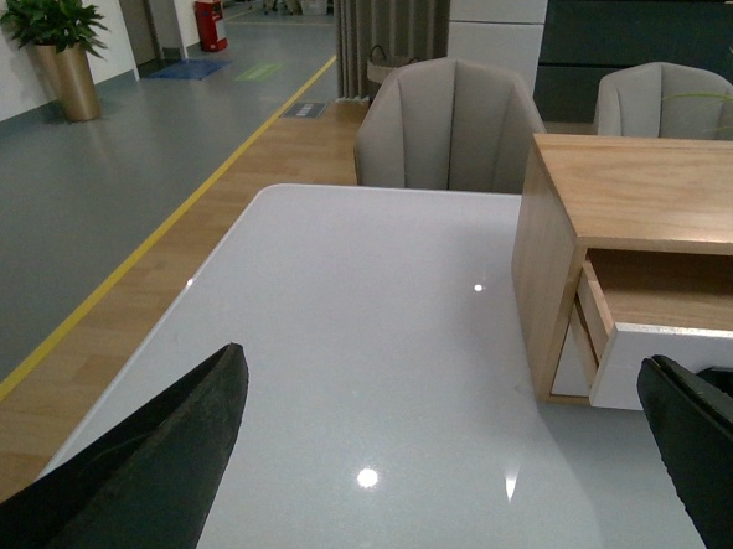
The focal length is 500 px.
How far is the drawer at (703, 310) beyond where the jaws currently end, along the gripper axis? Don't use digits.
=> twenty-nine centimetres
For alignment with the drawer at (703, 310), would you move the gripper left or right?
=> right
